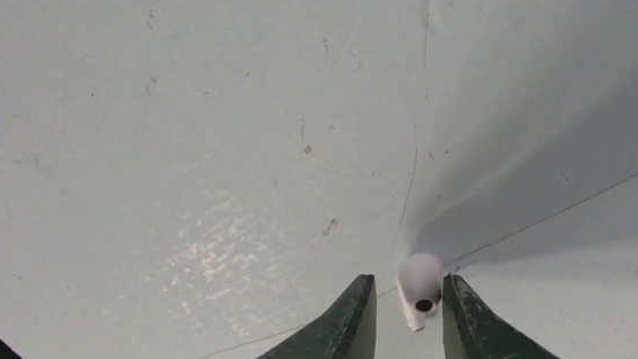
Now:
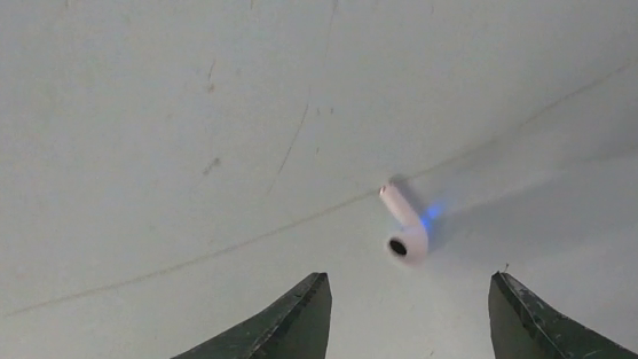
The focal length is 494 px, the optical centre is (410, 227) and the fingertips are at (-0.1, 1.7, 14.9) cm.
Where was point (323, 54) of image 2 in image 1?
[423, 88]
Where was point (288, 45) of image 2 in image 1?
[379, 85]
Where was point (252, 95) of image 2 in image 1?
[353, 150]
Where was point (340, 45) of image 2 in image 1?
[442, 72]
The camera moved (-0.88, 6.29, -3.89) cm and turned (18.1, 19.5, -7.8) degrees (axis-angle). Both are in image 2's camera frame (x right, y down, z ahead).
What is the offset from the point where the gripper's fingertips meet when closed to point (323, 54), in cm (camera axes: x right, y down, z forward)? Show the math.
Same point in image 1: (423, 88)
Lens distortion: small
Corrected for the turn = (423, 88) rotated by (-18.1, -19.5, 7.8) degrees = (260, 237)
Shift in y = 237 − 54 = 183 px
Pixels from centre = 237 − 227 = 10 px
Depth = (focal length × move down − pixels from centre × move ahead) ÷ shift = (494 × 6.29 − 10 × (-3.89)) ÷ 183 = (3107.26 − (-38.9)) ÷ 183 = 3146.16 ÷ 183 = 17.2 cm
Right of the camera = (x − centre x) × depth ÷ focal length = (323 − 410) × 17.2 ÷ 494 = -3.0 cm
Down from the camera = (y − centre y) × depth ÷ focal length = (54 − 227) × 17.2 ÷ 494 = -6.0 cm
From the fingertips = (right, down, depth) − fingertips = (-3.0, -6.0, 17.2) − (-0.1, 1.7, 14.9) = (-2.9, -7.7, 2.3) cm
Between the fingers? no
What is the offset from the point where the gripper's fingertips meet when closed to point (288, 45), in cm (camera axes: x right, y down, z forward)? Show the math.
Same point in image 1: (379, 85)
Lens distortion: small
Corrected for the turn = (379, 85) rotated by (-18.1, -19.5, 7.8) degrees = (214, 226)
Shift in y = 226 − 45 = 181 px
Pixels from centre = 226 − 227 = -1 px
Depth = (focal length × move down − pixels from centre × move ahead) ÷ shift = (494 × 6.29 − (-1) × (-3.89)) ÷ 181 = (3107.26 − 3.89) ÷ 181 = 3103.37 ÷ 181 = 17.1 cm
Right of the camera = (x − centre x) × depth ÷ focal length = (288 − 410) × 17.1 ÷ 494 = -4.2 cm
Down from the camera = (y − centre y) × depth ÷ focal length = (45 − 227) × 17.1 ÷ 494 = -6.3 cm
From the fingertips = (right, down, depth) − fingertips = (-4.2, -6.3, 17.1) − (-0.1, 1.7, 14.9) = (-4.1, -8.0, 2.2) cm
Between the fingers? no
